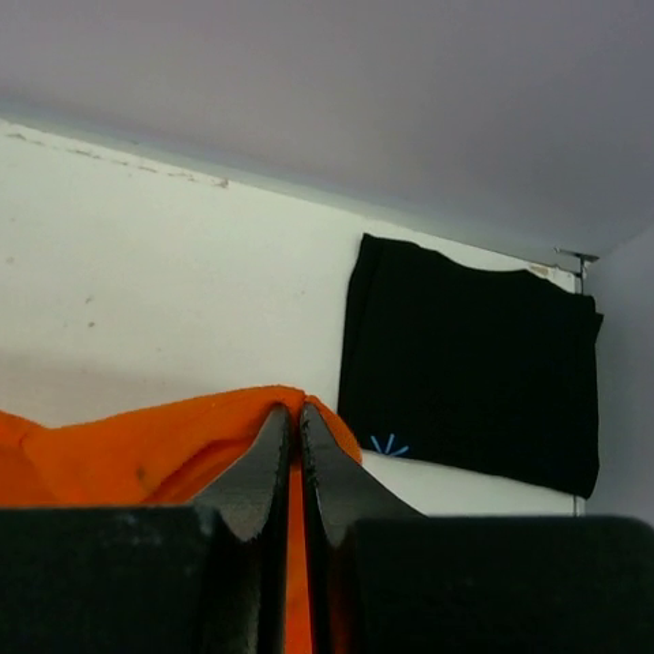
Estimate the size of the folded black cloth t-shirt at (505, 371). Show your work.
Actual span ≈ 28.5 cm
Opposite edges: (344, 336), (597, 392)
Apparent span = √((597 − 344)² + (392 − 336)²) = 259 px
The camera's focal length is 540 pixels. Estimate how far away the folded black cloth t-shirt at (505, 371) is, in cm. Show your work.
Depth = focal length × actual span / apparent span = 540 × 28.5 / 259 = 59.4 cm
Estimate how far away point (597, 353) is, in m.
0.647
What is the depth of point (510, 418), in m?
0.562
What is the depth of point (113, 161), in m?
0.599
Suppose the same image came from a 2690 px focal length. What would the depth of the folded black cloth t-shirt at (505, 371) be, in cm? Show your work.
Depth = focal length × actual span / apparent span = 2690 × 28.5 / 259 = 296.0 cm
